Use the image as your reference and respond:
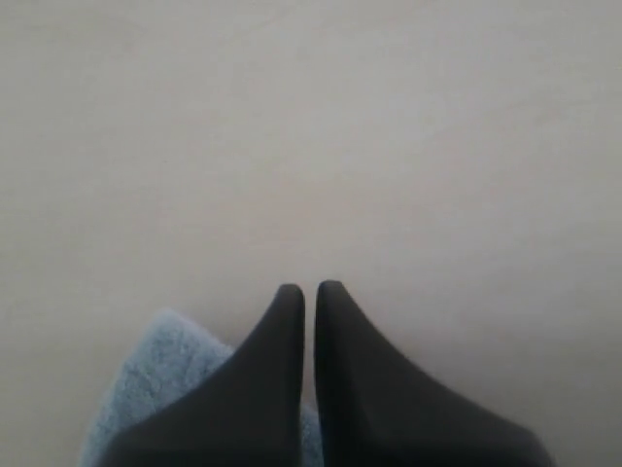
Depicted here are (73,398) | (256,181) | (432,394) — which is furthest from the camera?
(256,181)

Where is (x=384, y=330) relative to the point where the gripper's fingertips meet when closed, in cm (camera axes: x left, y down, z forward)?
(-2.2, 0.6, 3.4)

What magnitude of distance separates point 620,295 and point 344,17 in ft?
0.479

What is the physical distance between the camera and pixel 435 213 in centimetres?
16.8

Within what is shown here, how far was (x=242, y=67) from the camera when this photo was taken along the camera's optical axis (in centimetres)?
19.5

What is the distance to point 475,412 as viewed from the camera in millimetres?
63

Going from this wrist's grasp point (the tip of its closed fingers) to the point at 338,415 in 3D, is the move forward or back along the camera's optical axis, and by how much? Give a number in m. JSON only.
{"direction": "back", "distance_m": 0.045}

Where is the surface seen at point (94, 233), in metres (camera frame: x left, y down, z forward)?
(0.075, 0.007, 0.169)

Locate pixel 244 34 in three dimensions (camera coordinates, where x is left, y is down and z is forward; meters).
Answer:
(0.027, -0.074, 0.202)

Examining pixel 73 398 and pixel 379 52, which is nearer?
pixel 73 398

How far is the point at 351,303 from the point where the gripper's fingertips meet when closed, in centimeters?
2.1

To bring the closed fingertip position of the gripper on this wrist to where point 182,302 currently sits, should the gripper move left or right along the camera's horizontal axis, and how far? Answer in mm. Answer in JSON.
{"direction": "left", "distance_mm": 44}

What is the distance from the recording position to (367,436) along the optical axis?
2.14 inches

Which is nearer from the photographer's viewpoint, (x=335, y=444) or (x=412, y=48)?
(x=335, y=444)

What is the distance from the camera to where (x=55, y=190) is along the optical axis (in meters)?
0.176

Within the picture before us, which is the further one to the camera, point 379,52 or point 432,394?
point 379,52

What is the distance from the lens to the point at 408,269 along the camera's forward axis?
0.526 feet

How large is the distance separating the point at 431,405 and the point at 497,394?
0.313ft

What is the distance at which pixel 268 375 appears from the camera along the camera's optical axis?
0.074 meters

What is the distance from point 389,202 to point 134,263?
0.091 metres

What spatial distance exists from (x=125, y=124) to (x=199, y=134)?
0.030 m

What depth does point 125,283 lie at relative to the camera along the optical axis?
16.2 cm

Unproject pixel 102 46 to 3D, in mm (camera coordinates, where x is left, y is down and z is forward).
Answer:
(86, -69, 202)

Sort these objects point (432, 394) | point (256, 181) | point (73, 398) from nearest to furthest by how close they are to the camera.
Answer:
point (432, 394) < point (73, 398) < point (256, 181)

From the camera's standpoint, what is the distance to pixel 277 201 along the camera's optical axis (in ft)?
0.562

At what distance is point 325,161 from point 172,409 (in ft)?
0.407

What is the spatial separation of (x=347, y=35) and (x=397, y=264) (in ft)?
0.326
